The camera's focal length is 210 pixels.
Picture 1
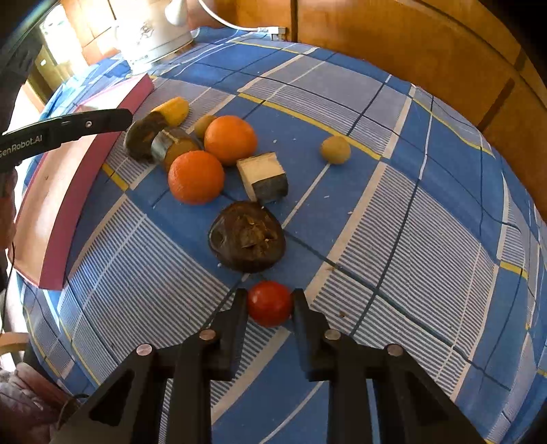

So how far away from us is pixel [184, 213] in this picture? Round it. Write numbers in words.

six inches

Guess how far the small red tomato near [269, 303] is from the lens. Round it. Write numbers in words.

four inches

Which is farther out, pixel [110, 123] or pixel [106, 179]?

pixel [106, 179]

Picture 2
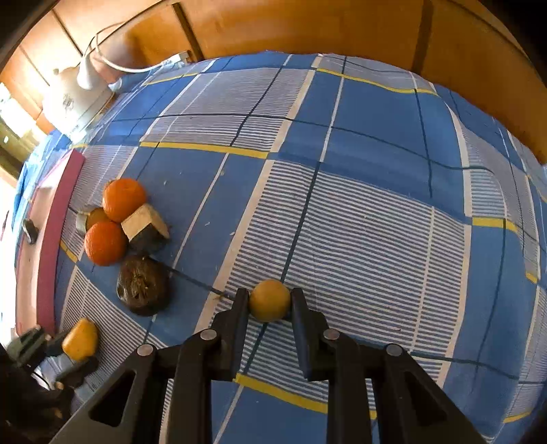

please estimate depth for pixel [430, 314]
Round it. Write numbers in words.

four inches

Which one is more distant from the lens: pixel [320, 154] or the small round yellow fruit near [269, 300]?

pixel [320, 154]

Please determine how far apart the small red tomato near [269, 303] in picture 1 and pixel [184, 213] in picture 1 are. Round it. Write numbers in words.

four inches

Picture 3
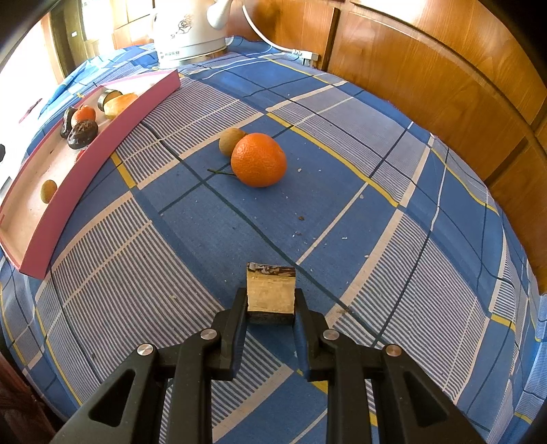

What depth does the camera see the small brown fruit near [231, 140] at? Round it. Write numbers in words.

six inches

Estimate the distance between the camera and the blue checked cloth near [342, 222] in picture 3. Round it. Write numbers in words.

six inches

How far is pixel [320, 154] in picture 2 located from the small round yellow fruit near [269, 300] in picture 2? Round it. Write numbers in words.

five inches

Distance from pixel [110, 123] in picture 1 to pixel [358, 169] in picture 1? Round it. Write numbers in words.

eight inches

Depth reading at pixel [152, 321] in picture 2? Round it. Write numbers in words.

five inches

